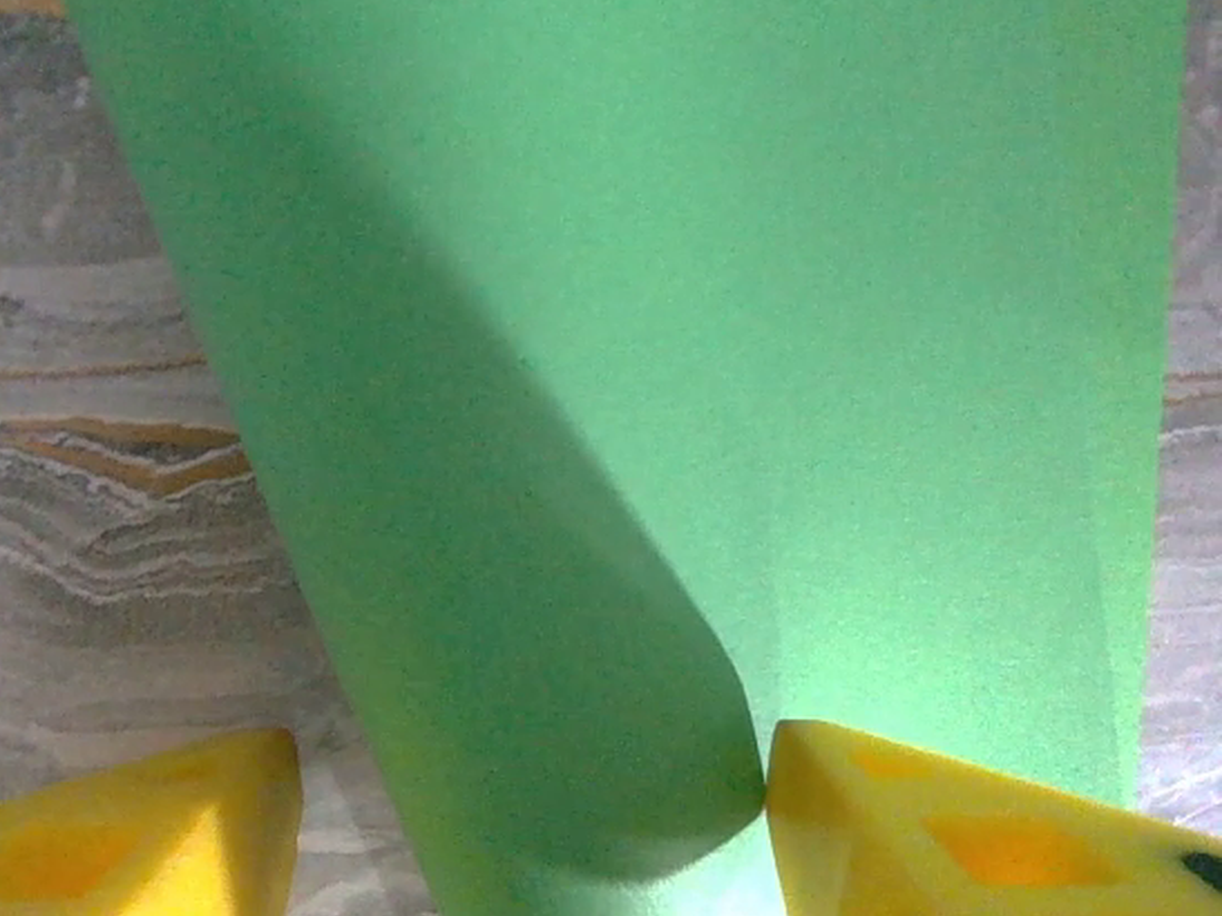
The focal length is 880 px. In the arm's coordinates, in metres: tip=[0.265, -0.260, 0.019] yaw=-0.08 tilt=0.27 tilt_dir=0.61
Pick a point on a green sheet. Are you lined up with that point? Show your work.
Green sheet: pixel (673, 275)
Where the gripper would land: (530, 773)
Offset right in the image ≈ 0.014 m
Offset up in the image ≈ 0.051 m
Image right, in the arm's axes = (cos(yaw), sin(yaw)) = (cos(-0.08), sin(-0.08)) = (0.997, -0.080)
Image up, in the arm's axes = (-sin(yaw), cos(yaw)) = (0.080, 0.997)
Move = offset right * image right + offset up * image up = 0.014 * (0.997, -0.080) + 0.051 * (0.080, 0.997) = (0.018, 0.050) m
Goal = tip + move = (0.265, -0.260) + (0.018, 0.050) = (0.283, -0.210) m
Distance to move = sqrt(0.018^2 + 0.050^2) = 0.053 m
Lined up (within 0.02 m)? 0.053 >= 0.02, so no
